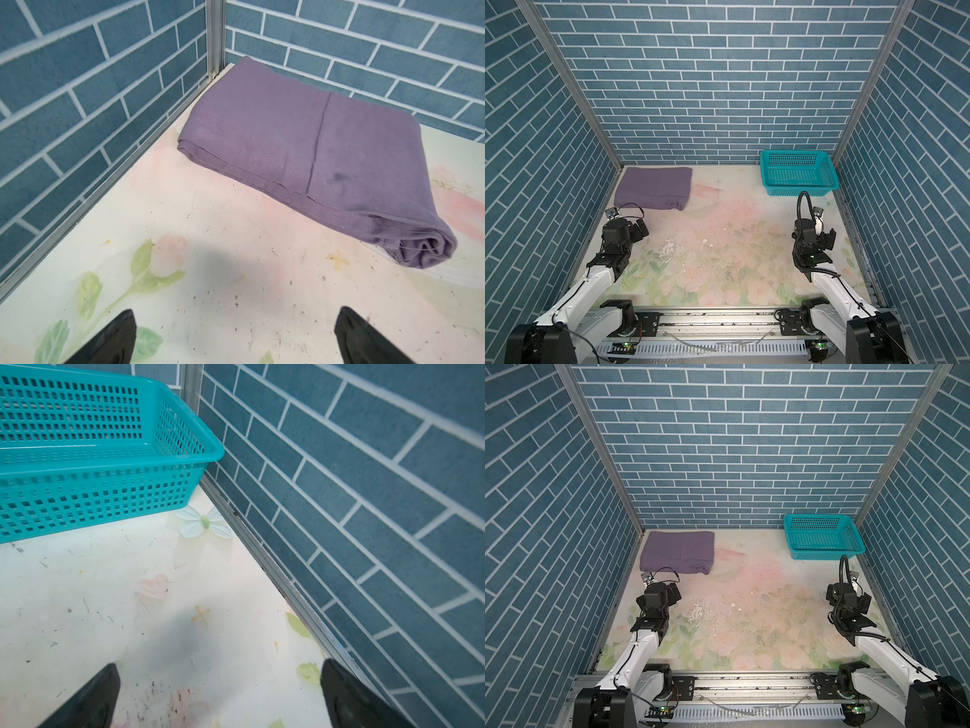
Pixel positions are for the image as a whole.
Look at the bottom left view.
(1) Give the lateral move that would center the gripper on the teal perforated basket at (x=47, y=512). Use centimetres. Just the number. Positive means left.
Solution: 18.8
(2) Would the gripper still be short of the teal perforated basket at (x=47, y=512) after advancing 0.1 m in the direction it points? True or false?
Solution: true
